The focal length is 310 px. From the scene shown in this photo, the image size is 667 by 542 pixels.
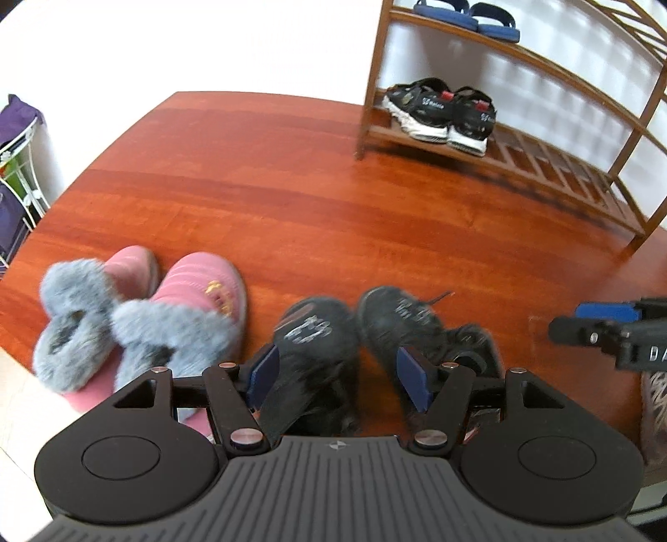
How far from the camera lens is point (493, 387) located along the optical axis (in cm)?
8.9

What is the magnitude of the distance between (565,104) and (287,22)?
2.265 ft

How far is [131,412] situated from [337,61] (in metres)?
0.745

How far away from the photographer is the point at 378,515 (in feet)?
0.135

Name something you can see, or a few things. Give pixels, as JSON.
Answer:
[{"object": "black boots", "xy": [358, 333]}, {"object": "pink slippers", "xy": [138, 321]}, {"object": "rack", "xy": [520, 138]}]

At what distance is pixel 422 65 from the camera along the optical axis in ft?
1.800

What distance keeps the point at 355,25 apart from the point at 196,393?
0.716 metres

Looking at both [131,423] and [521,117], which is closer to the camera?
[131,423]

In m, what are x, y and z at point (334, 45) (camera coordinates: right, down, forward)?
(-0.008, -0.518, 0.554)

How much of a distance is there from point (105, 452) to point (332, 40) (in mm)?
752

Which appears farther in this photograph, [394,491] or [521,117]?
[521,117]

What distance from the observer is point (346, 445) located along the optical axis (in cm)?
6.3

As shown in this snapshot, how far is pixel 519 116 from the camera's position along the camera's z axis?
0.591 meters

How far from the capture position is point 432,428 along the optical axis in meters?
0.067

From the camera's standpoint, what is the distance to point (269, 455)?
5.7 cm

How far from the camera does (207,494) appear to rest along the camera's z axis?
4.4 centimetres

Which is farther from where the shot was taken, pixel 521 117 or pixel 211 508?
pixel 521 117

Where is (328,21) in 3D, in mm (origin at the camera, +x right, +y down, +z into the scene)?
(-21, -553, 504)
